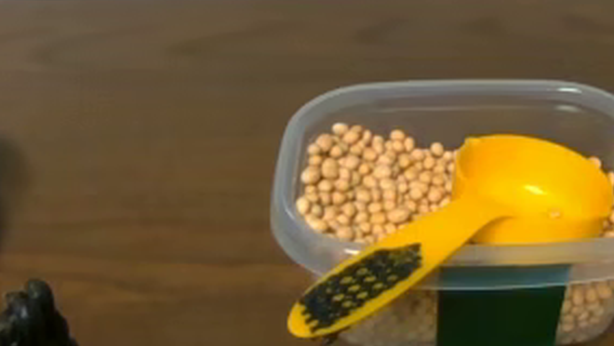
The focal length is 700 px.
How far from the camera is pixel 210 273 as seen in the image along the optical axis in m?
0.35

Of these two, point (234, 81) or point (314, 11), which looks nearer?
point (234, 81)

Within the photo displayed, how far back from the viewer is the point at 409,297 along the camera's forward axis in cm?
26.2

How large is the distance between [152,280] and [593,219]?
0.663ft

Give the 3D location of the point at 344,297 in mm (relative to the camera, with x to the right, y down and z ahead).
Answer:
(12, 37, 214)

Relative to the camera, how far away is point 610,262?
232mm

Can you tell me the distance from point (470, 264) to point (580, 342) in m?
0.09

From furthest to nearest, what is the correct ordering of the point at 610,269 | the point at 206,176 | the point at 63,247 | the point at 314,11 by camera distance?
1. the point at 314,11
2. the point at 206,176
3. the point at 63,247
4. the point at 610,269

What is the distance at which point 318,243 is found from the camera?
0.25 m

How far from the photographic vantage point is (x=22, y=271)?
1.174 ft

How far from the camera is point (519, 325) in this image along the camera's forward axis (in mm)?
268

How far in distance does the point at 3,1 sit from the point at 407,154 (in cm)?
45.0

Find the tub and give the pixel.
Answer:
(604, 277)

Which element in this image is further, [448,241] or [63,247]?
[63,247]

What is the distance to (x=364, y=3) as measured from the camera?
1.900 feet

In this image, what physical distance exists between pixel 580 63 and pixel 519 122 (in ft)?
0.63

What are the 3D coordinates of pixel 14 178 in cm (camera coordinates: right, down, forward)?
(-16.1, 0.2, 41.9)

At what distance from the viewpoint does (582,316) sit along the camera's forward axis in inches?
10.57
